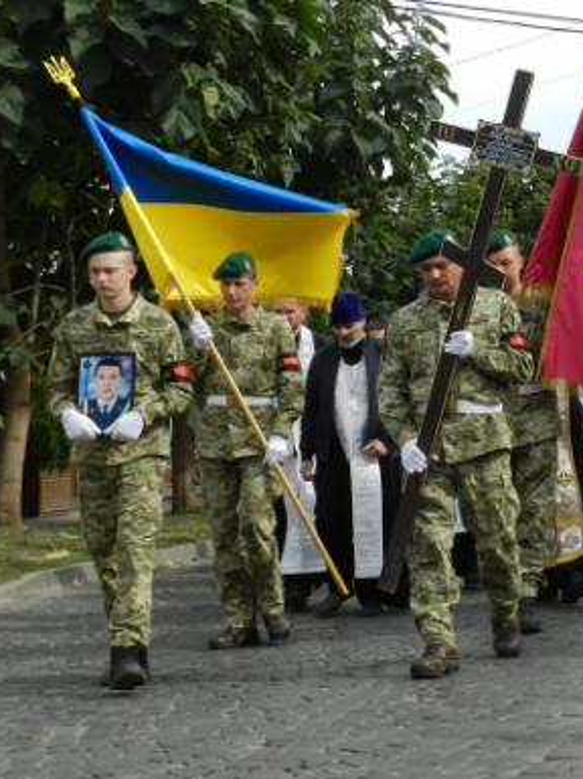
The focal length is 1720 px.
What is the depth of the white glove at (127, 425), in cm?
741.8
